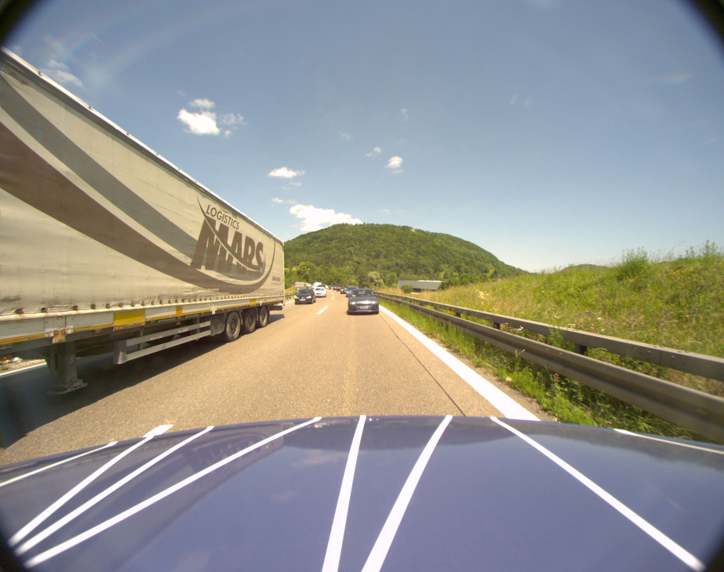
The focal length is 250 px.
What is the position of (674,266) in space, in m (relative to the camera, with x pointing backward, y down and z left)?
(-7.97, -0.70, -9.73)

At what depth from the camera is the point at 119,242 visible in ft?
12.7

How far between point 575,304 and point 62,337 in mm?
13007

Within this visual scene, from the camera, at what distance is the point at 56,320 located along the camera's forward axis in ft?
9.82

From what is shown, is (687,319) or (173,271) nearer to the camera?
(173,271)

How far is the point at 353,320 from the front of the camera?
12242mm

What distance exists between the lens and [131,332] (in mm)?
4035

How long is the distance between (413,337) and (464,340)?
6.88ft

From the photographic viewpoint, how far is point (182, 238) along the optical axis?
5.30 metres

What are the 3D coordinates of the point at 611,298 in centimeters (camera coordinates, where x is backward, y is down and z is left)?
(-824, 30, -804)

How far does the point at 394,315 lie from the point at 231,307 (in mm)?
8535

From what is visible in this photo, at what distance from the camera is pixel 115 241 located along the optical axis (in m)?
3.78

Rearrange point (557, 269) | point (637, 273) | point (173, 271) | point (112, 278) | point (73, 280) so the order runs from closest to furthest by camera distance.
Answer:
point (73, 280)
point (112, 278)
point (173, 271)
point (637, 273)
point (557, 269)

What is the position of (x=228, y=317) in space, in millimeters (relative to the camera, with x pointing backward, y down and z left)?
(-7316, 830, 3876)

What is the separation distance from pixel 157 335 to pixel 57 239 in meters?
2.92

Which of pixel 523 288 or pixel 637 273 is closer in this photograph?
pixel 637 273

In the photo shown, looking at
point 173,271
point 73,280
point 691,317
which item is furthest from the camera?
point 691,317

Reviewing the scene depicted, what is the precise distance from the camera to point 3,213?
257 cm

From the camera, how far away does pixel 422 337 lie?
311 inches

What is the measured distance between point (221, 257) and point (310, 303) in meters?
18.4

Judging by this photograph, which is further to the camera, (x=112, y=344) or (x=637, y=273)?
(x=637, y=273)

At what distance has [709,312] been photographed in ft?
18.4

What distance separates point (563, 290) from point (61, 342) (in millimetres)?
13847
